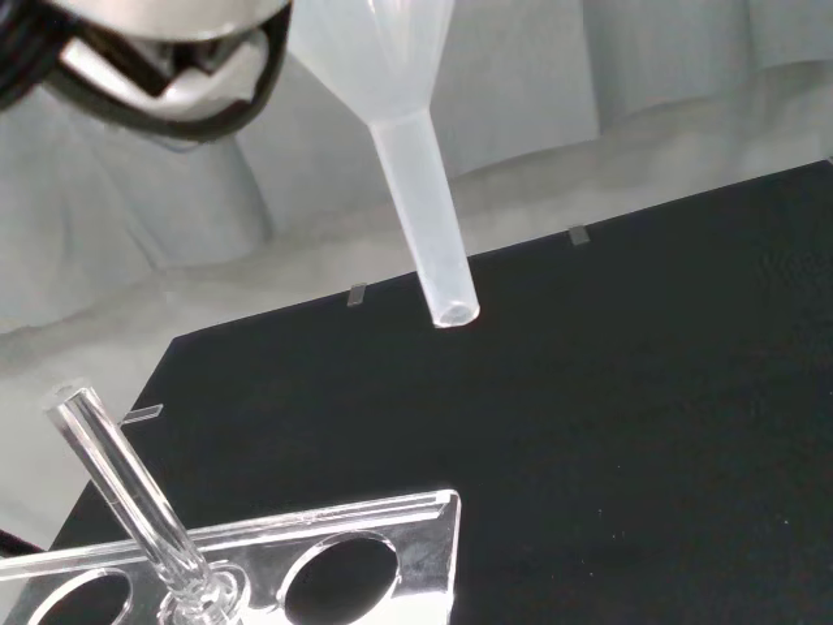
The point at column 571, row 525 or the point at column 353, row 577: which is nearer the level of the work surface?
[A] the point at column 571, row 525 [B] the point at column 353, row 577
[A]
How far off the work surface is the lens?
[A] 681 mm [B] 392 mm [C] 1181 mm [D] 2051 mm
[B]
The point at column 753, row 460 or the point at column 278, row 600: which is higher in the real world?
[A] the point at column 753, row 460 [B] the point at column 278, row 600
[B]
